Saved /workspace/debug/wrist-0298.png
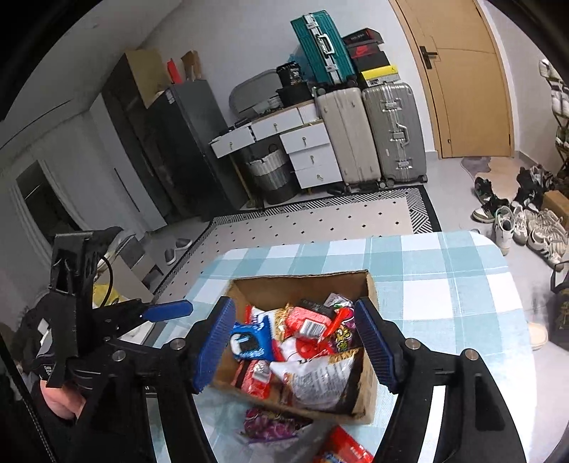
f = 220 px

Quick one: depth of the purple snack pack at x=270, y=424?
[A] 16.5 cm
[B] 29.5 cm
[A]
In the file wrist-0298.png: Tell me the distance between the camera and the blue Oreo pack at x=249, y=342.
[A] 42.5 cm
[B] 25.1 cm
[B]
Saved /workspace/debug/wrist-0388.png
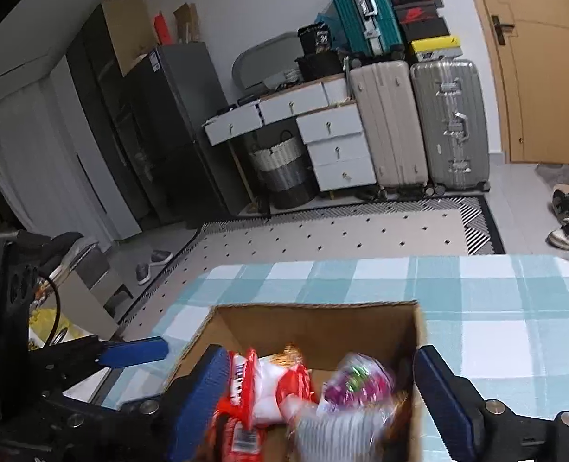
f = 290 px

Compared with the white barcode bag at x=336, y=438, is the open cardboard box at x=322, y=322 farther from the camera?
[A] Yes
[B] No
[A]
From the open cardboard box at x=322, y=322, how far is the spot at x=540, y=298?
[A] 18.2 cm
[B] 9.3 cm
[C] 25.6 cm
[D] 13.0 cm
[C]
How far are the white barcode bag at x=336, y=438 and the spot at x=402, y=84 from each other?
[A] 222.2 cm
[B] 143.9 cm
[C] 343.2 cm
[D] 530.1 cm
[B]
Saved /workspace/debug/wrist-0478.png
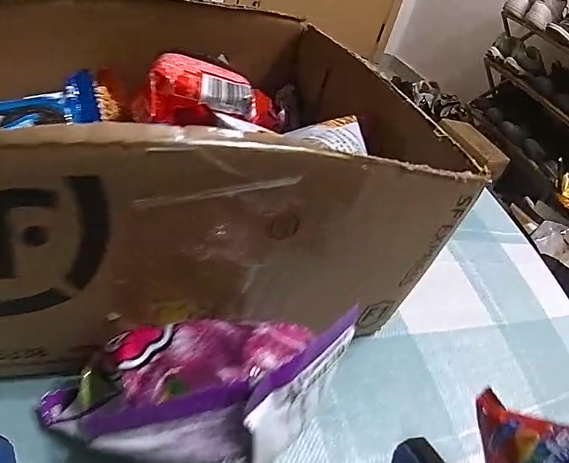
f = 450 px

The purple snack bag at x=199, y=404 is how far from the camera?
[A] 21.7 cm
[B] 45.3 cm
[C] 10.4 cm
[C]
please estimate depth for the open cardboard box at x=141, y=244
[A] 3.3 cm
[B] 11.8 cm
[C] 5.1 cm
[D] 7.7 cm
[B]
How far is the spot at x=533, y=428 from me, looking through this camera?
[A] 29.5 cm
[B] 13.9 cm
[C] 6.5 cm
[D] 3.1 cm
[B]
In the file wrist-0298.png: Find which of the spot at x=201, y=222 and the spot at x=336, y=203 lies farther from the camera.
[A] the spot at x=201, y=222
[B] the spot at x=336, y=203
[A]
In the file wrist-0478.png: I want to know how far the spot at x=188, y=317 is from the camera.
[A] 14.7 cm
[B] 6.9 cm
[A]
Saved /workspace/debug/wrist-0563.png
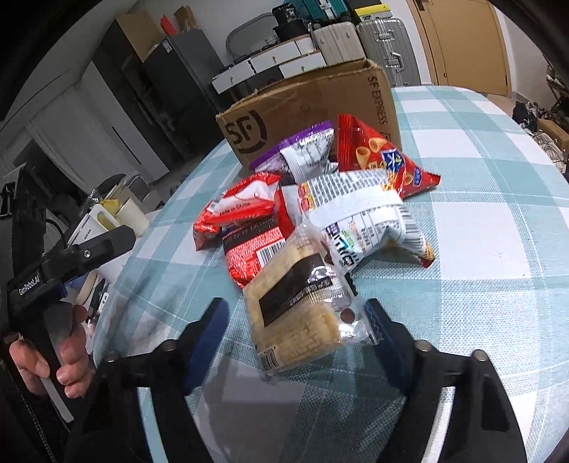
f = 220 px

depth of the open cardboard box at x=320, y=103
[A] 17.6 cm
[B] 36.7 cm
[A]
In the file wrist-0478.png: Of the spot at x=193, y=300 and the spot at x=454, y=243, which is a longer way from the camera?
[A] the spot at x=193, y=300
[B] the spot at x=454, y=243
[B]
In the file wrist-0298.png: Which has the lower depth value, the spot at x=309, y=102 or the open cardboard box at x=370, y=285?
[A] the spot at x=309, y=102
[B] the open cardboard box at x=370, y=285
[B]
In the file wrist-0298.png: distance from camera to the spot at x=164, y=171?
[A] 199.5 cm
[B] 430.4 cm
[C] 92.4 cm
[A]
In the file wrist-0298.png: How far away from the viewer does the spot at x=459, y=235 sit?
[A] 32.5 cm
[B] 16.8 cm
[A]
